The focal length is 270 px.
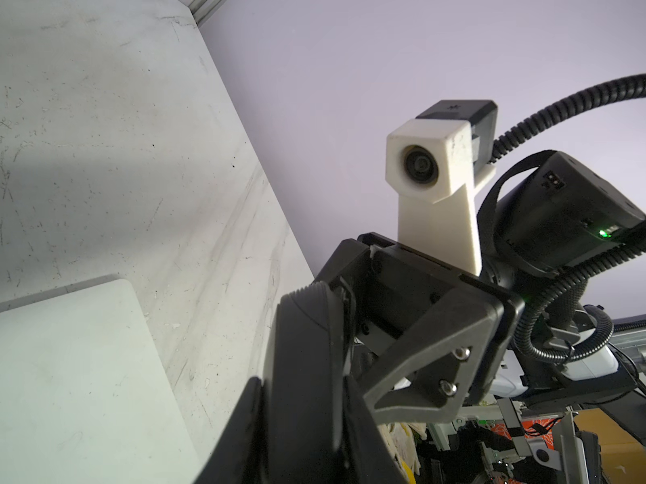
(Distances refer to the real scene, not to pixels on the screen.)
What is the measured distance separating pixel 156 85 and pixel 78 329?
36.1 centimetres

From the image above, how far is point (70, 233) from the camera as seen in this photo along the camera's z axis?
0.766 ft

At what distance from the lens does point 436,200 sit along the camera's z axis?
0.137 meters

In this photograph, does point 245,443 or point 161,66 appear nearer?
point 245,443

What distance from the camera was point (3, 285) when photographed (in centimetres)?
18.4

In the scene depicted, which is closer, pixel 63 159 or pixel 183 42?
pixel 63 159

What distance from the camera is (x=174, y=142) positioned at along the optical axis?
397mm

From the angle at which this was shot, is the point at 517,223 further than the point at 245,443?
Yes

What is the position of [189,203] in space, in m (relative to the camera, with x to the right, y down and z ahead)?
(-0.195, -0.053, 0.383)

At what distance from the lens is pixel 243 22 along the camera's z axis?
619 mm

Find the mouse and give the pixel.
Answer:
(309, 335)

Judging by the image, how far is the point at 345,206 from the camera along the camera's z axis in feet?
2.277

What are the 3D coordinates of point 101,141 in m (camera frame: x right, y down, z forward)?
(-0.252, -0.107, 0.290)

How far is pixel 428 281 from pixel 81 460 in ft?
0.868

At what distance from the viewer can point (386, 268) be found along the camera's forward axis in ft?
0.568

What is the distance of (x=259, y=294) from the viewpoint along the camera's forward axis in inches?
18.08

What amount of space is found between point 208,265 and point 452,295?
1.079ft

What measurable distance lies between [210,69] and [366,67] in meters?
0.342
